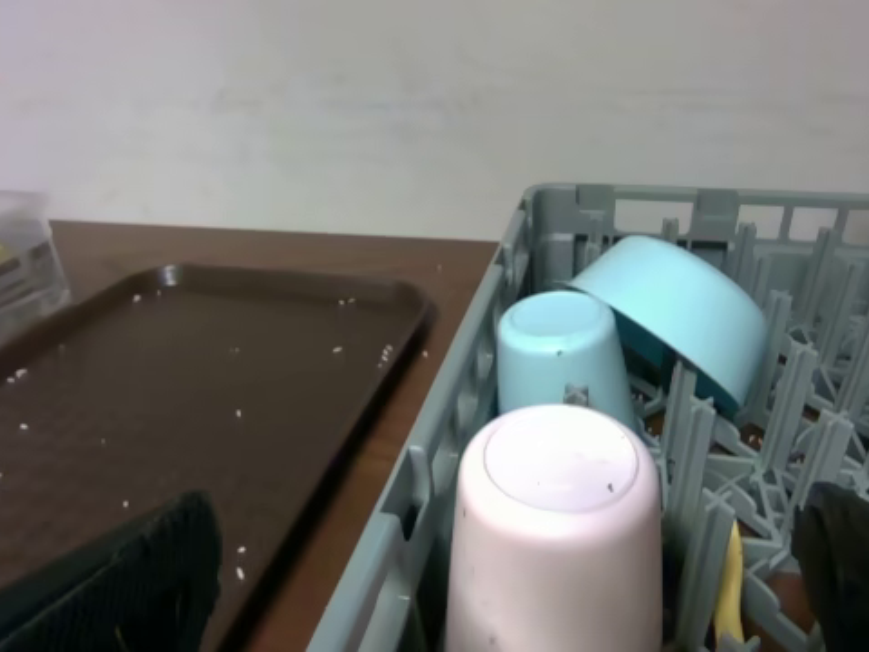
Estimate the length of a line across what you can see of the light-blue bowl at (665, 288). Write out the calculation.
Physical size ≈ 9.7 cm
Edges: (611, 249), (755, 368)
Apparent size = √((755 − 611)² + (368 − 249)²) = 187 px
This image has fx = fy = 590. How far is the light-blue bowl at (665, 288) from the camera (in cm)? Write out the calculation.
Depth = focal length × physical size / apparent size = 590 × 9.7 / 187 = 30.6 cm
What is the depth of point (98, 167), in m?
0.68
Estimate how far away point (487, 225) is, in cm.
62.1
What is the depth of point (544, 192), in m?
0.47
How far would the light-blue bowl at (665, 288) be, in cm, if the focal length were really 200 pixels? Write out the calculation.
Depth = focal length × physical size / apparent size = 200 × 9.7 / 187 = 10.4 cm
